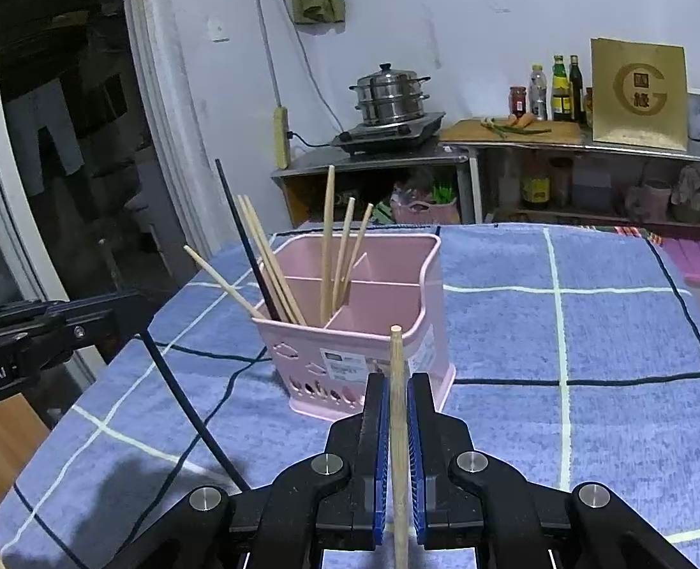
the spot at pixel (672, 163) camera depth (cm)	104.3
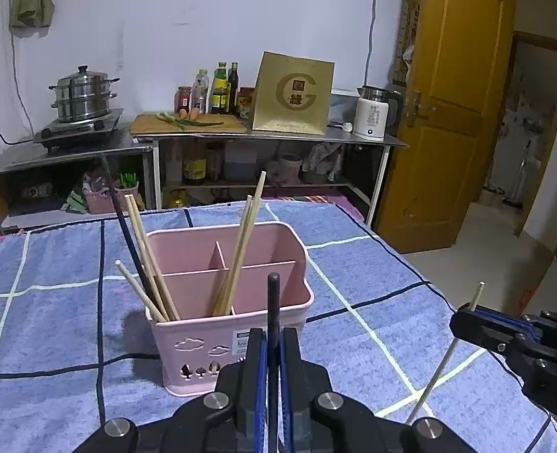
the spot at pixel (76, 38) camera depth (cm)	110.1
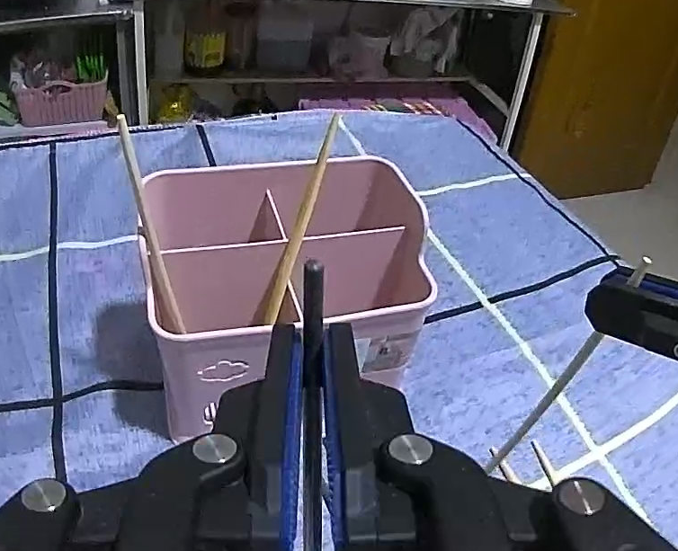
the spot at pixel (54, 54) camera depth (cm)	103.5
